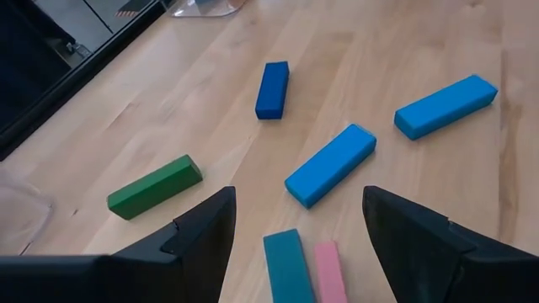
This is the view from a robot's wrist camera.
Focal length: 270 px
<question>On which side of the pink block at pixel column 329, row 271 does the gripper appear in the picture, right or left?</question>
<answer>Left</answer>
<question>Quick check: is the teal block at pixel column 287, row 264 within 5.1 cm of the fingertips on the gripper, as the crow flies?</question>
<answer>No</answer>
